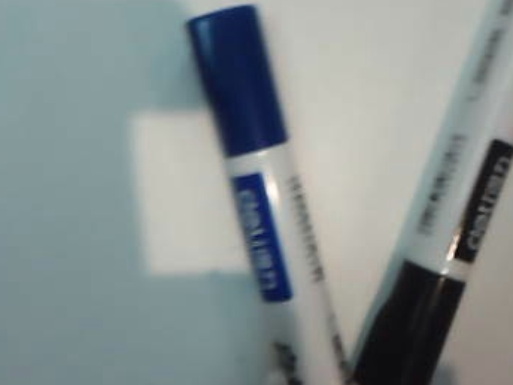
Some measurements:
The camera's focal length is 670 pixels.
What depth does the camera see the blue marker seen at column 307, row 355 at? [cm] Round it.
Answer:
15
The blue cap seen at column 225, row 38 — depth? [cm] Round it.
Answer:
15
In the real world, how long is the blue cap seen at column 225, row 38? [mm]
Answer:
31
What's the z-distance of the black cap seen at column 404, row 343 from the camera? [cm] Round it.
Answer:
15
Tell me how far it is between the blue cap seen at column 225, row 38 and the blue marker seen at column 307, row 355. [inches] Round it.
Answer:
3
